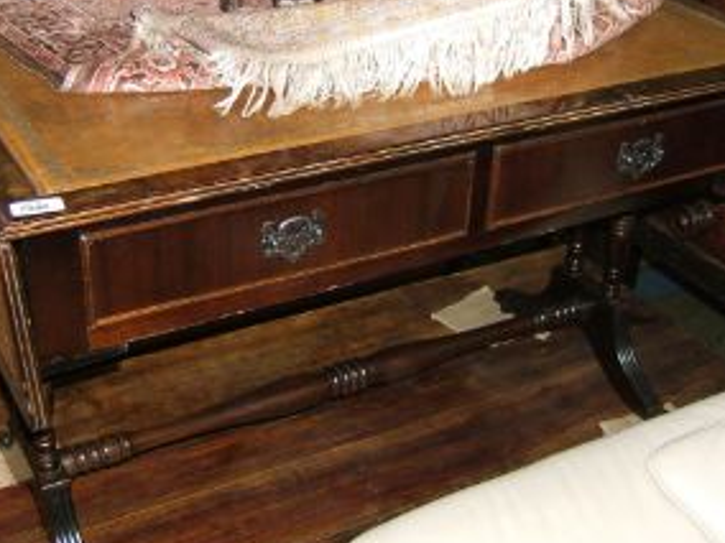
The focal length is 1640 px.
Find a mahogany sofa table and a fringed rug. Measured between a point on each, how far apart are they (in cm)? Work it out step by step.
Mahogany sofa table: pixel (307, 215), depth ≈ 168.4 cm
Fringed rug: pixel (407, 36), depth ≈ 174.7 cm
Gap across the image ≈ 21.9 cm
Depth gap = 174.7 − 168.4 = 6.3 cm
Distance = √(gap across the image² + depth gap²) = √(21.9² + 6.3²) = 22.8 cm
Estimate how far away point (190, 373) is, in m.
2.341
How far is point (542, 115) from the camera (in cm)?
175.5
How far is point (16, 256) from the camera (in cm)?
155.1
